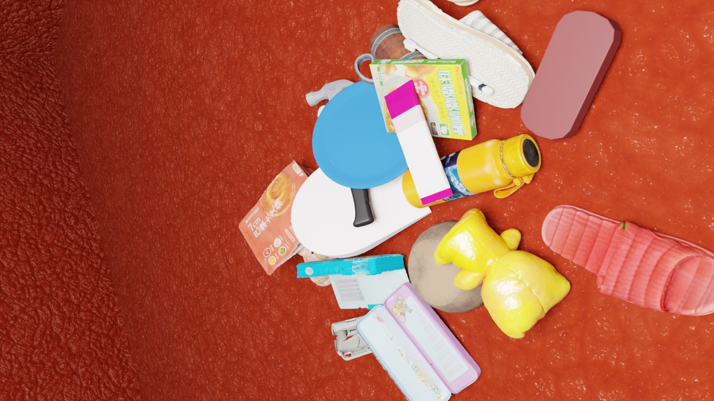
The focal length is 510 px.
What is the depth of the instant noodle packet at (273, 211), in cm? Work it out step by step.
Edge pixels: (308, 174), (250, 249)
True size across the view ≈ 21.0 cm
Size in the image = √((308 − 250)² + (249 − 174)²) = 95 px
Distance from the camera = focal length × true size ÷ size in the image = 510 × 21.0 ÷ 95 = 112.7 cm
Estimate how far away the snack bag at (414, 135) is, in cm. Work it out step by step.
Edge pixels: (397, 87), (437, 201)
True size across the view ≈ 19.7 cm
Size in the image = √((437 − 397)² + (201 − 87)²) = 121 px
Distance from the camera = focal length × true size ÷ size in the image = 510 × 19.7 ÷ 121 = 83.0 cm
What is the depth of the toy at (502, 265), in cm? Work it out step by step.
Edge pixels: (453, 225), (545, 315)
True size across the view ≈ 19.3 cm
Size in the image = √((545 − 453)² + (315 − 225)²) = 129 px
Distance from the camera = focal length × true size ÷ size in the image = 510 × 19.3 ÷ 129 = 76.3 cm
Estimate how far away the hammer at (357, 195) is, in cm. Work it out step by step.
Edge pixels: (331, 81), (354, 226)
True size across the view ≈ 28.6 cm
Size in the image = √((354 − 331)² + (226 − 81)²) = 147 px
Distance from the camera = focal length × true size ÷ size in the image = 510 × 28.6 ÷ 147 = 99.2 cm
